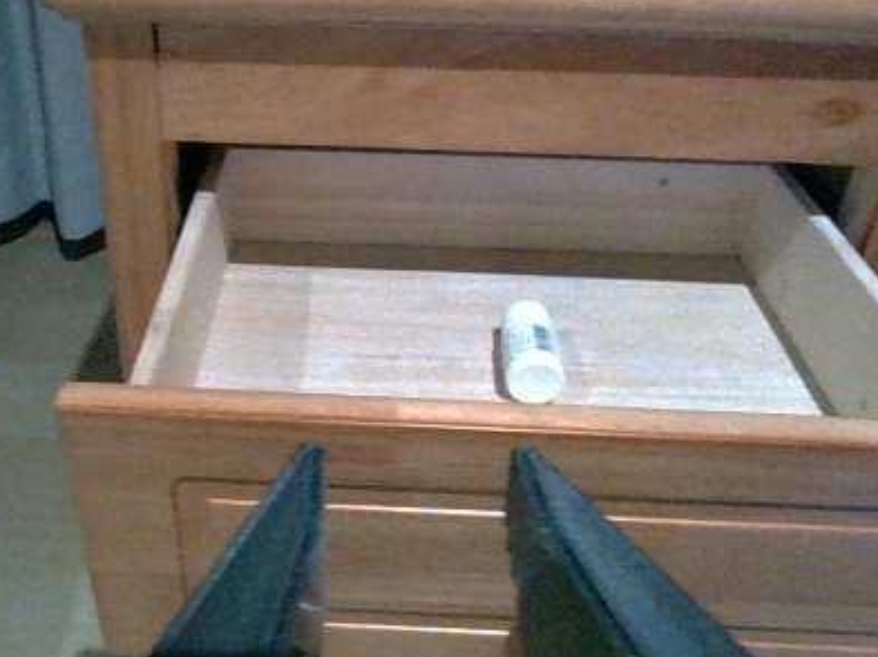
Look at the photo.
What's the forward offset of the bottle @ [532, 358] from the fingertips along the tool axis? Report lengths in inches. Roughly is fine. 11 inches
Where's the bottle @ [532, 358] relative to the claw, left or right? Right
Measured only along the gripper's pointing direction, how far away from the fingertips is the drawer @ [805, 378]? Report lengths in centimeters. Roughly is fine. 30 centimeters
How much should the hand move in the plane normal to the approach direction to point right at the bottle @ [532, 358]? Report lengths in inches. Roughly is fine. 4 inches to the right; 7 inches down
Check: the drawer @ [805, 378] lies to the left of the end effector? No
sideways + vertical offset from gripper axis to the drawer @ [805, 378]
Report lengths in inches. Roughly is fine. 10 inches to the right; 8 inches down
